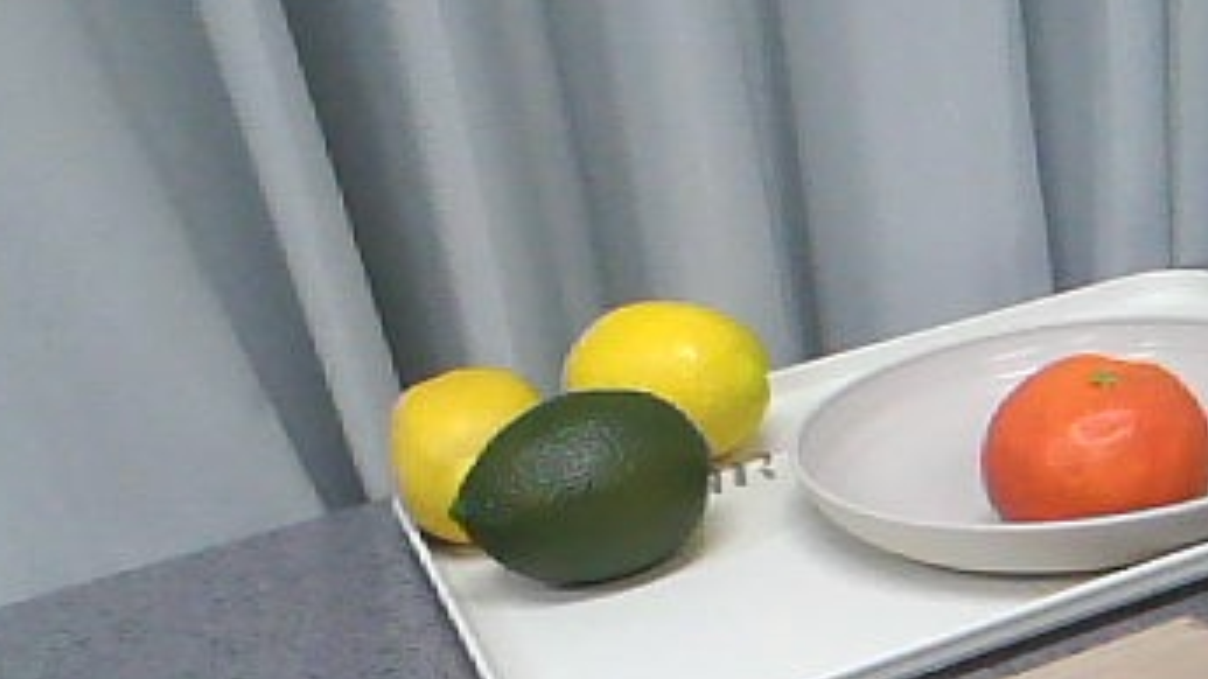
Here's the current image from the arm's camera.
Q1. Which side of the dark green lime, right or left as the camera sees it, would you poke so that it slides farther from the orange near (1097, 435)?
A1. Right

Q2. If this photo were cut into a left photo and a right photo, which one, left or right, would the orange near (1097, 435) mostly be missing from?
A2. Left

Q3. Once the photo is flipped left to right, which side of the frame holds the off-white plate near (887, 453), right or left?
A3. Left

